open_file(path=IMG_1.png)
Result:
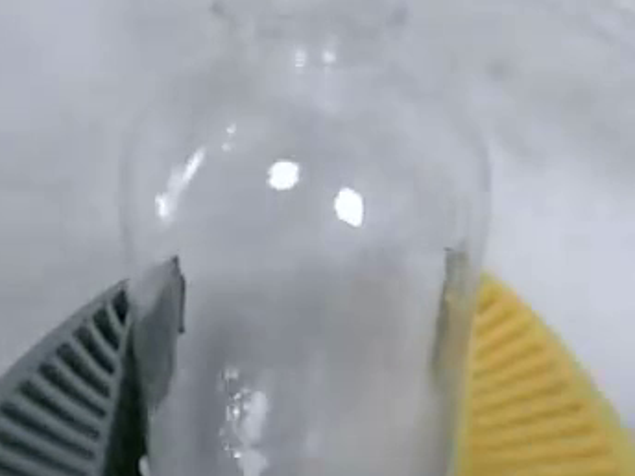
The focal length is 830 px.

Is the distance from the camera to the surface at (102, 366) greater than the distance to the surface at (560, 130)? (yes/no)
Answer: no
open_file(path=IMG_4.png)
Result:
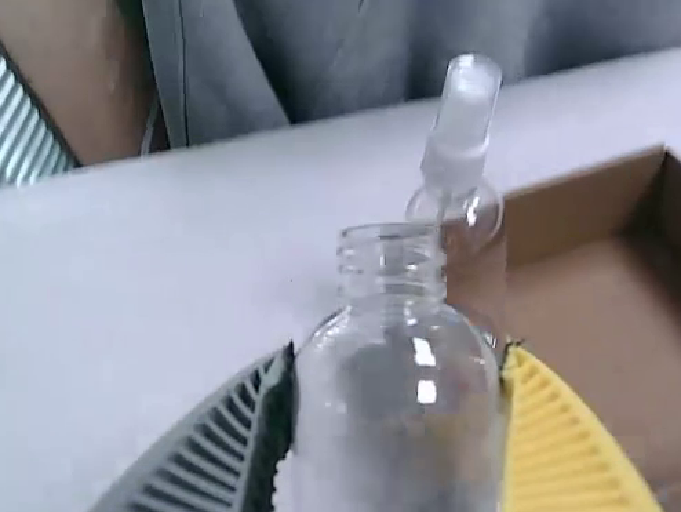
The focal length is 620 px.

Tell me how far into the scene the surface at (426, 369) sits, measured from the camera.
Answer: Roughly 114 millimeters from the viewpoint.
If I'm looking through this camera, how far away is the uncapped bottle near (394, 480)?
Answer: Estimated at 113 millimeters.
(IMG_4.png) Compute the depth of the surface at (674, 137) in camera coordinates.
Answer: 423 millimeters from the camera.
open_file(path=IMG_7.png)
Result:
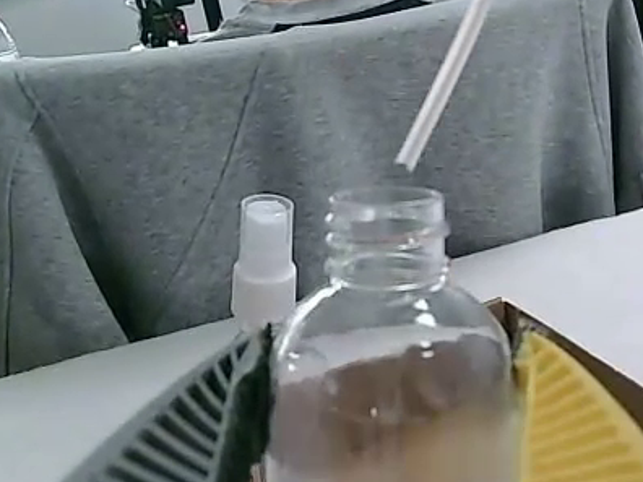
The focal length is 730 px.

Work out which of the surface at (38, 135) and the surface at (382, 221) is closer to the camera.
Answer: It's the surface at (382, 221).
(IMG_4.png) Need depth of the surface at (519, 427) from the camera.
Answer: That's 99 millimeters.
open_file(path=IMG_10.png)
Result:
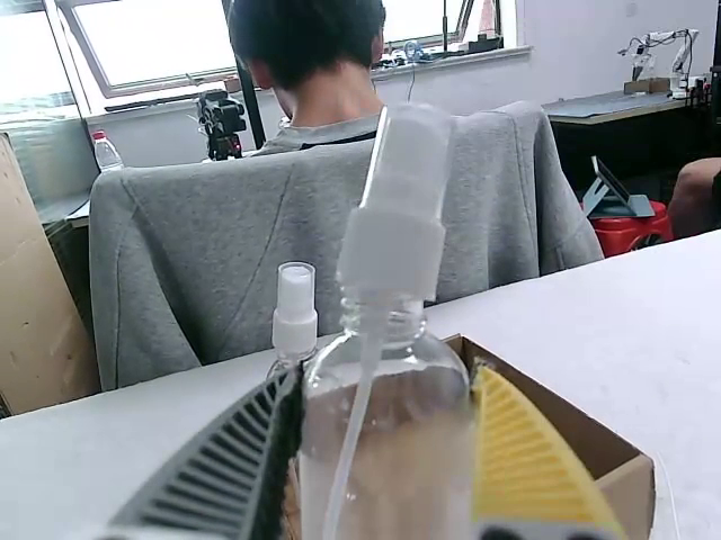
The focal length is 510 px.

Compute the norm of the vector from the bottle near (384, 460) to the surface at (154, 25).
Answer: roughly 2716 millimeters
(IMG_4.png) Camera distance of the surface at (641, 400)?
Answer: The camera is 305 millimeters from the surface at (641, 400).
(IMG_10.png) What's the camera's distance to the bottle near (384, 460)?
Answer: About 107 millimeters.
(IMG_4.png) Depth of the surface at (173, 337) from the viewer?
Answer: It's about 387 millimeters away.
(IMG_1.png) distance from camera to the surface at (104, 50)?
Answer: Maybe 144 millimeters.
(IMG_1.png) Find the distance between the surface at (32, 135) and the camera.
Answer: It's roughly 151 millimeters from the lens.
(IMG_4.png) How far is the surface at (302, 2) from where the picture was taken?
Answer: About 480 millimeters.
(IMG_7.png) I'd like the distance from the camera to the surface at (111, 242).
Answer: Approximately 556 millimeters.
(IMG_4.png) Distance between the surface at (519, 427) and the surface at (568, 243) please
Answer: 290 millimeters or so.
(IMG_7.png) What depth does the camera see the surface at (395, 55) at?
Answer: 515 millimeters.
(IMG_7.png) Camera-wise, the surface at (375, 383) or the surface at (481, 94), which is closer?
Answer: The surface at (375, 383) is closest.
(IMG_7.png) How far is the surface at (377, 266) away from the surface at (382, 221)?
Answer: Straight line: 7 millimeters.
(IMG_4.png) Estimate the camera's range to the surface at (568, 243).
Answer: The camera is 366 millimeters from the surface at (568, 243).
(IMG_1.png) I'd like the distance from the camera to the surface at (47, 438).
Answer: 95 millimeters or so.
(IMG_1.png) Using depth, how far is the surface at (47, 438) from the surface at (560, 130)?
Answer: That's roughly 100 millimeters.
